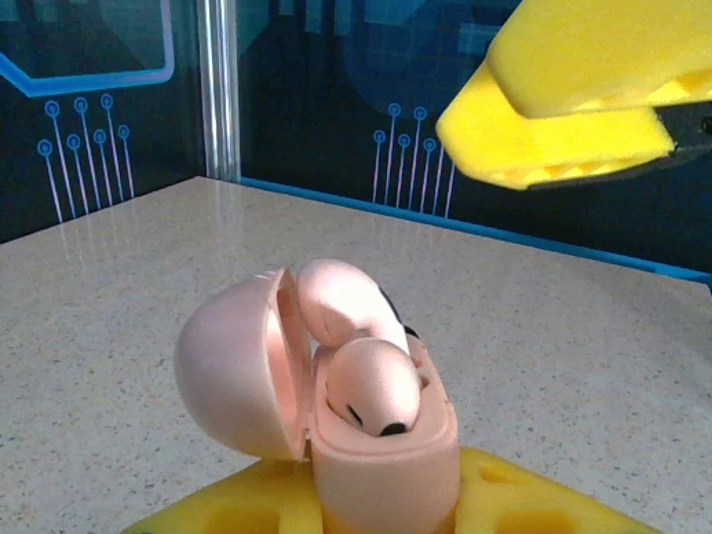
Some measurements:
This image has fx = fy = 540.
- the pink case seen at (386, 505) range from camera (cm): 6
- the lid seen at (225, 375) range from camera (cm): 7
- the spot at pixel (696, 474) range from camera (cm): 32
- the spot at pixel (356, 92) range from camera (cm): 75
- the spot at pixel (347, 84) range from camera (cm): 75
